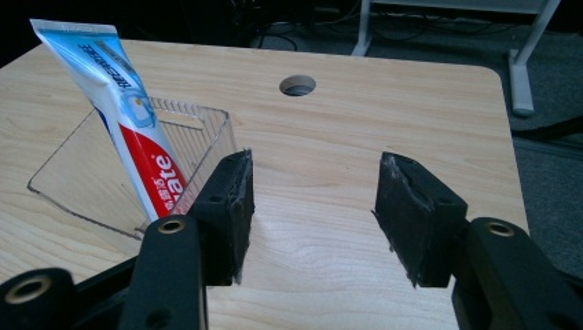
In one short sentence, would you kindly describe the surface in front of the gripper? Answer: It is a light wood-grain tabletop with a round hole in it.
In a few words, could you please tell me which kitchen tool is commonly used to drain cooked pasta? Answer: A colander
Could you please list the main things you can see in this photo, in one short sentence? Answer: I can see a toothpaste tube in a clear plastic container, a table, and black gripper fingers.
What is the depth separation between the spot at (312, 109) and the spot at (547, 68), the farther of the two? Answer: The spot at (547, 68) is farther by 100.9 centimetres.
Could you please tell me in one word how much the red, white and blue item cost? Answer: Unknown
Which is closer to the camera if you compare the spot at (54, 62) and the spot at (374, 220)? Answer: That's the spot at (374, 220).
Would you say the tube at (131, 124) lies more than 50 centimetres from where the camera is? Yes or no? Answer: no
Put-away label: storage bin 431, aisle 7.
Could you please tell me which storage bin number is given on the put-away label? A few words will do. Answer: Storage bin 431
